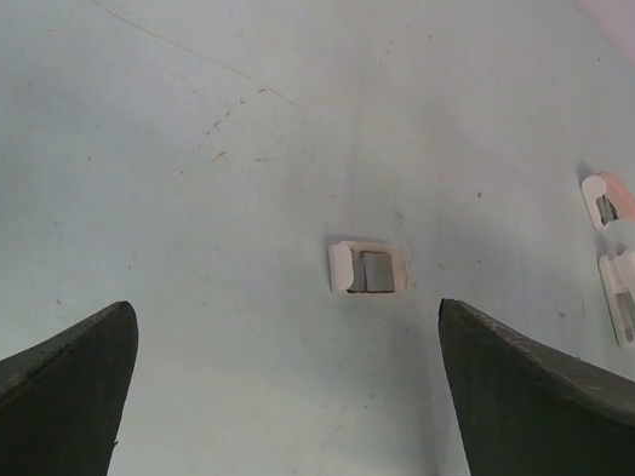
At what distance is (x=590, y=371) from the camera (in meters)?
0.095

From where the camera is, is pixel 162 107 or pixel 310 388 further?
pixel 310 388

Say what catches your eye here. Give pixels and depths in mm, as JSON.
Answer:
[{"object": "white stapler", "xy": [631, 297], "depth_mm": 577}, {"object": "small white box", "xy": [367, 268], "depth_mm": 342}]

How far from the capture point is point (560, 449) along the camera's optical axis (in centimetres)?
8.4

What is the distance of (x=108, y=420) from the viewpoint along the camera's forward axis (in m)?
0.123

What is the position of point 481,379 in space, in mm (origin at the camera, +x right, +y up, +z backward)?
(37, -32, -118)

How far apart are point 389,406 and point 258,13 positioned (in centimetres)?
27.4

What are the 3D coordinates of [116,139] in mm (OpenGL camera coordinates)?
(-103, 50, -263)

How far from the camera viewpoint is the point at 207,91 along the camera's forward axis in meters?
0.306

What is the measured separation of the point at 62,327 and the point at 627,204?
1.930 feet

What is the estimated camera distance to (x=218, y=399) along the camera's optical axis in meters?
0.268

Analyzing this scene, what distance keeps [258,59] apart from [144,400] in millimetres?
219

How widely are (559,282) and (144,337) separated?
0.428 m

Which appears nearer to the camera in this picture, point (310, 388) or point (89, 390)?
point (89, 390)

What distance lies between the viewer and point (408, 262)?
0.389 m

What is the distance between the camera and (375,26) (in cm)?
42.5

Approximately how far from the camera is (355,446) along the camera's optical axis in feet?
1.050

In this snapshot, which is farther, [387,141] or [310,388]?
[387,141]
